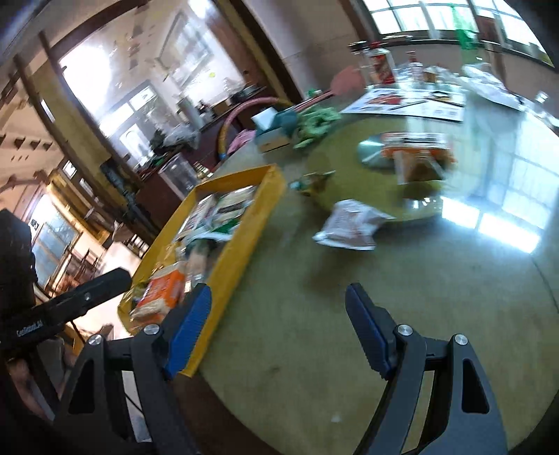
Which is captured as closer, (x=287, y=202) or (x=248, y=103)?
(x=287, y=202)

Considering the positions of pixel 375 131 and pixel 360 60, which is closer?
pixel 375 131

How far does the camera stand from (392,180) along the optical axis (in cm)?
26.9

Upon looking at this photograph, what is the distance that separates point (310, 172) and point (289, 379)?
1.064 feet

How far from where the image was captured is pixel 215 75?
1284 mm

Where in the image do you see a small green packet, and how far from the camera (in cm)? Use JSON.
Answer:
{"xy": [311, 182], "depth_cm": 28.7}

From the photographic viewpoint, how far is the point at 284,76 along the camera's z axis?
5.029ft

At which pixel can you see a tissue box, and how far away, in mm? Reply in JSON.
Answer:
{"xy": [273, 130], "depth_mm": 465}

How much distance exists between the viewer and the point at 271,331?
23.2 centimetres

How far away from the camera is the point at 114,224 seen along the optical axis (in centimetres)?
214.6

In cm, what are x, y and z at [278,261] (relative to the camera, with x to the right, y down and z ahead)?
(0.1, 4.3, 30.0)

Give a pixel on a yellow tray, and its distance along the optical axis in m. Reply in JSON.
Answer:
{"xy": [245, 242], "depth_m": 0.260}

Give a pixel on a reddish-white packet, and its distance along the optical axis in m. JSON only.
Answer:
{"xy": [349, 224], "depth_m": 0.221}

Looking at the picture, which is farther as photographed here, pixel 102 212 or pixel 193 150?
pixel 102 212

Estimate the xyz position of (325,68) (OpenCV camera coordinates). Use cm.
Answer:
(41.5, -139.2, 142.5)

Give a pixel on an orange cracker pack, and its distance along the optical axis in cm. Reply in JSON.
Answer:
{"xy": [161, 291], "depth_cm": 23.7}

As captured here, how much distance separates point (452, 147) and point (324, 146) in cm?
25.8

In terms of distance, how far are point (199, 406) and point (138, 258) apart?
2.70 meters

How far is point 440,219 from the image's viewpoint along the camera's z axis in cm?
21.1

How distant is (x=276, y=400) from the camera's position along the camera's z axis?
0.17 meters

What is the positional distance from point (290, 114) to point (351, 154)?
10.25 inches

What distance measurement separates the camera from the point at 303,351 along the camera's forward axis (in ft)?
0.65
